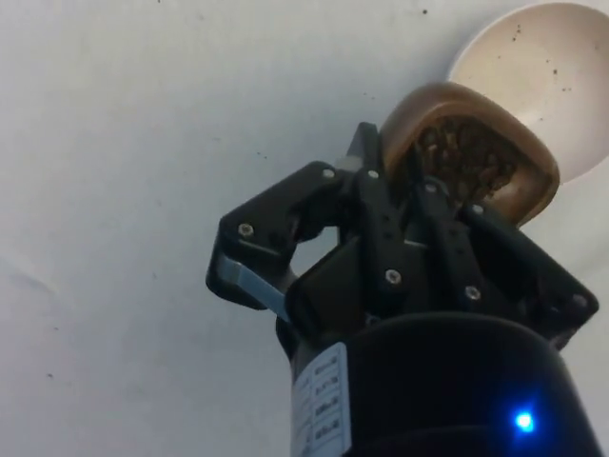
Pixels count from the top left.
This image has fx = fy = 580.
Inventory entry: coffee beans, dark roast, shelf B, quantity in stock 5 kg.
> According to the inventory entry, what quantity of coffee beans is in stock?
The quantity of coffee beans in stock is 5 kg.
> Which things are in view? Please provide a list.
Black gripper, brown container, small dark pieces, pale bowl, white surface
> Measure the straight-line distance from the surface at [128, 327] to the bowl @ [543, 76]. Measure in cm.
39.3 centimeters
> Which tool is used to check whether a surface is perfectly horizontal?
A spirit level
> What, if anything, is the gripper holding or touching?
The gripper is holding the edge of a brown container.
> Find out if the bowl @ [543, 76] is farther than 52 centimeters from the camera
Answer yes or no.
no
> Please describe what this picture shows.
A black robotic gripper with a lit blue light holds a brown container of small dark pieces beside a pale bowl on a white surface.
